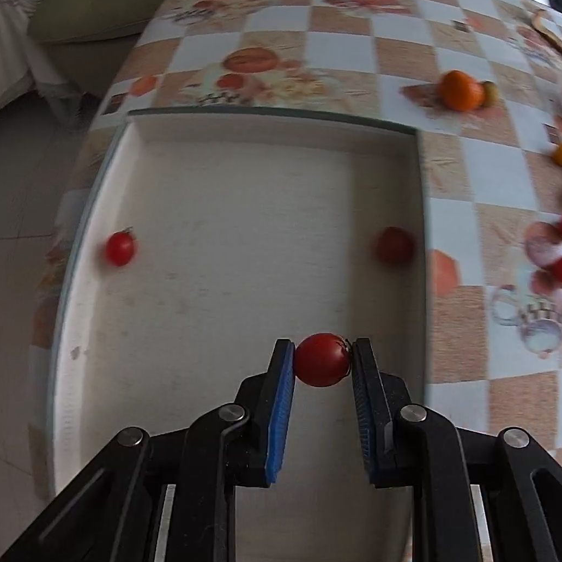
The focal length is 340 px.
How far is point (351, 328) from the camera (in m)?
0.195
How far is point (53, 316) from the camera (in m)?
0.186
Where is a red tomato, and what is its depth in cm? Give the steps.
Pixel: (321, 361)
Edge pixels: (321, 333), (321, 386)
Span in the image = 386 - 333 = 53 px
Real span ~ 1.9 cm
Depth = focal length * real span / span in the image = 340 * 1.9 / 53 = 12.2 cm
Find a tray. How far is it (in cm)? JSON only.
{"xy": [255, 216], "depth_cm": 21.4}
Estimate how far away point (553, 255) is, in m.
0.225
